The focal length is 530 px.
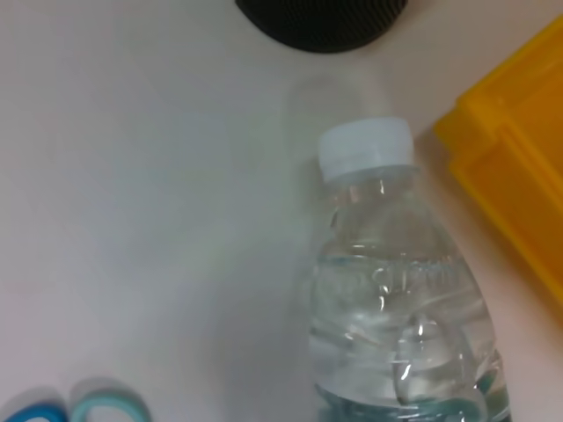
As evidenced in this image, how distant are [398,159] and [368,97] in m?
0.06

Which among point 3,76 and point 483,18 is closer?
point 3,76

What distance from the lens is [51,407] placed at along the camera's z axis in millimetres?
183

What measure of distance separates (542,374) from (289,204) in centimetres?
12.0

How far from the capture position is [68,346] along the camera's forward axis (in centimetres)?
18.8

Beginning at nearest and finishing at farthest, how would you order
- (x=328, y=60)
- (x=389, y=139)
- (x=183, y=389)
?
(x=389, y=139) < (x=183, y=389) < (x=328, y=60)

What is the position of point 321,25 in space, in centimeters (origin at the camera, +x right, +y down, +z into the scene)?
(1.2, -6.8, 19.6)

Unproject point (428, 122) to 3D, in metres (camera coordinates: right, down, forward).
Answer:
(0.058, -0.037, 0.219)

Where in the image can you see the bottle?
(396, 308)

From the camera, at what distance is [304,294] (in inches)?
7.96

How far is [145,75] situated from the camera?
8.10 inches

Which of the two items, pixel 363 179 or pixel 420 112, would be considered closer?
pixel 363 179

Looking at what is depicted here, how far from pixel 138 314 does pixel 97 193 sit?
0.153ft

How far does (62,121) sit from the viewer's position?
0.20 m

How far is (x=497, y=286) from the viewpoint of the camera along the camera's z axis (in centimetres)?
21.4

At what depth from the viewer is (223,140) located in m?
0.21

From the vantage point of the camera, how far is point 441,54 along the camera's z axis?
0.22 m

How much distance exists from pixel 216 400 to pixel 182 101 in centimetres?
11.2
